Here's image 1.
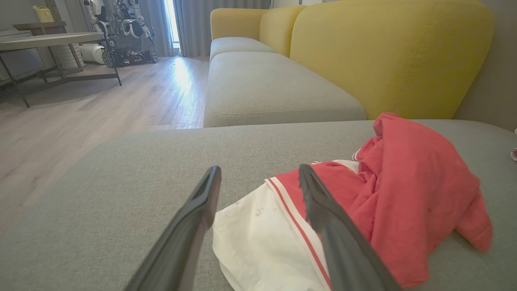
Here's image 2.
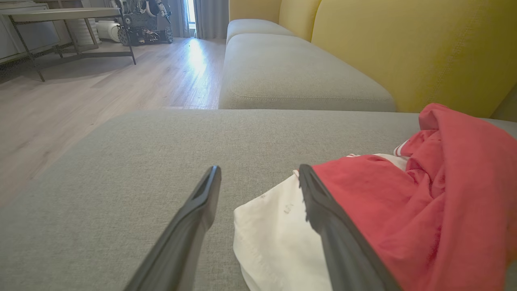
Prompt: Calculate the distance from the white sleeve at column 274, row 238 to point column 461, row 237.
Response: Just about 0.146 metres.

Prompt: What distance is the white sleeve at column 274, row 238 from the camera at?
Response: Estimated at 0.174 metres.

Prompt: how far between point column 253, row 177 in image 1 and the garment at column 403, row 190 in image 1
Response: About 0.184 metres, straight-line.

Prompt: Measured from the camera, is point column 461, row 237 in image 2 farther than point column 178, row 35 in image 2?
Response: No

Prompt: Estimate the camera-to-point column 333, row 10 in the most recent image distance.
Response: It's roughly 1.104 metres from the lens.

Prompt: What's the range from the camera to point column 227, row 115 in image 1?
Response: The camera is 0.604 metres from point column 227, row 115 in image 1.

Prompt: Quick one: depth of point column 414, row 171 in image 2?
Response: 0.214 metres, roughly.

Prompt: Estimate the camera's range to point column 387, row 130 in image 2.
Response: About 0.342 metres.

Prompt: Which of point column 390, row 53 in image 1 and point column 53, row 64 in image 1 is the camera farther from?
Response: I think point column 53, row 64 in image 1.

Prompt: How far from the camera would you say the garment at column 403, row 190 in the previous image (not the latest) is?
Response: Around 0.204 metres.

